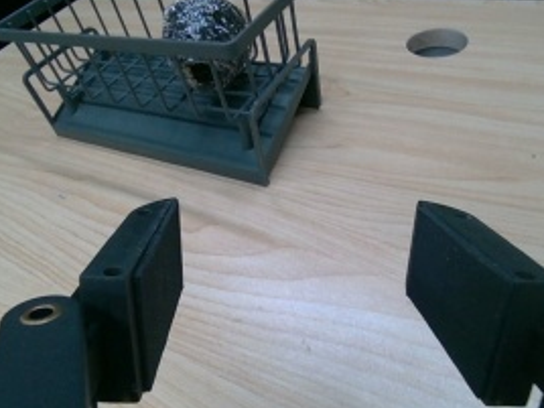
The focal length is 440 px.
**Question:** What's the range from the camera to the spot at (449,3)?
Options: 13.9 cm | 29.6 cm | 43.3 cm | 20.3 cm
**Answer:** 43.3 cm

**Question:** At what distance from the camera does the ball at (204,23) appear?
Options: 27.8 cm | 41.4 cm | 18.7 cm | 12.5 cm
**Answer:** 27.8 cm

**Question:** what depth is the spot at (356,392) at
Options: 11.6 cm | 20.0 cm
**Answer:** 20.0 cm

